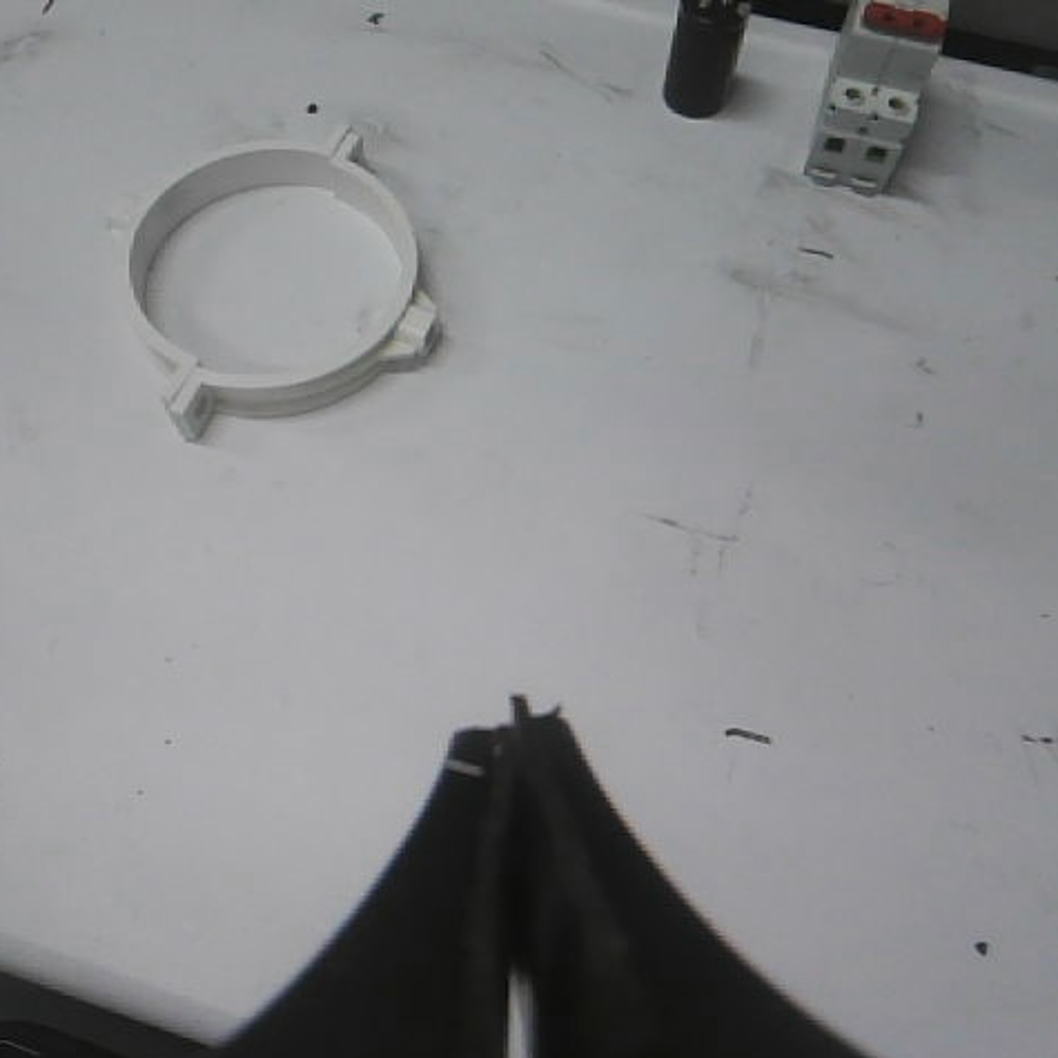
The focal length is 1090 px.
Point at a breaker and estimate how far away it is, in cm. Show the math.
Location: (887, 50)
Edge pixels: (829, 73), (918, 103)
Size in pixels = √((918 - 829)² + (103 - 73)²) = 94 px
Physical size ≈ 3.7 cm
Distance from the camera = focal length · physical size / size in pixels = 1090 · 3.7 / 94 = 42.9 cm
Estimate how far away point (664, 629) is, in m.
0.39
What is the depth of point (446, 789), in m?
0.10
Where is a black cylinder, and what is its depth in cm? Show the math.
Location: (704, 56)
Edge pixels: (670, 50), (736, 63)
Size in pixels = √((736 - 670)² + (63 - 50)²) = 67 px
Physical size ≈ 2.9 cm
Distance from the camera = focal length · physical size / size in pixels = 1090 · 2.9 / 67 = 47.2 cm
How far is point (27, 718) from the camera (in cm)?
37.2
